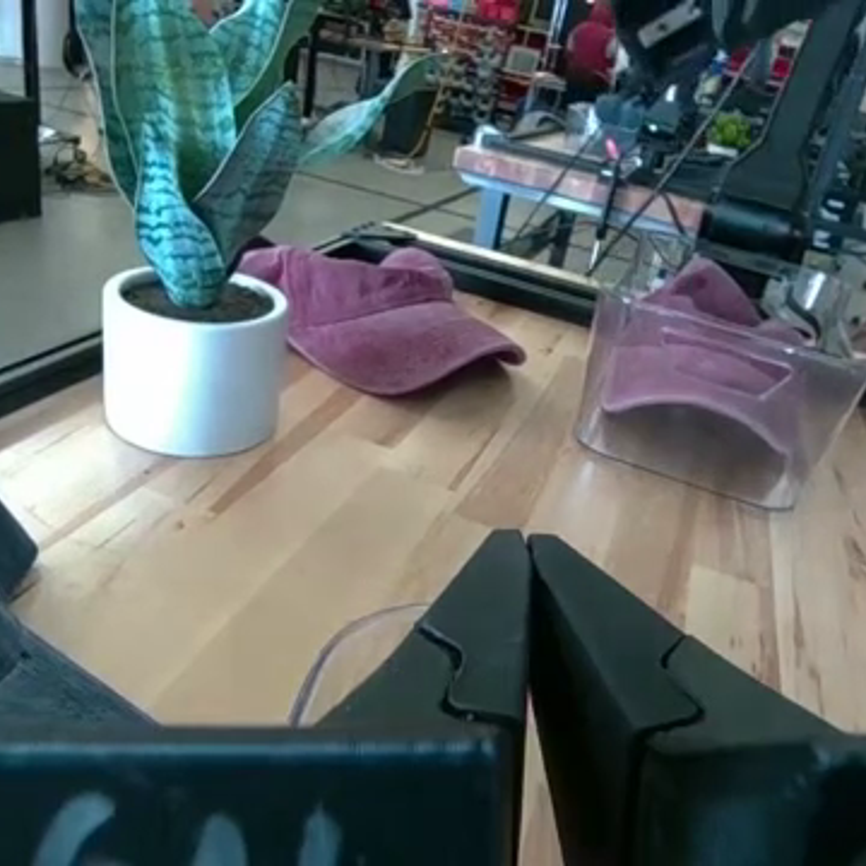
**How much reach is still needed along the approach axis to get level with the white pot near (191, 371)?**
Roughly 287 mm

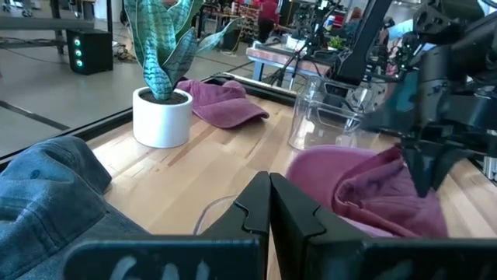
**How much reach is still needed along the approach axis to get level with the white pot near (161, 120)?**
Roughly 287 mm

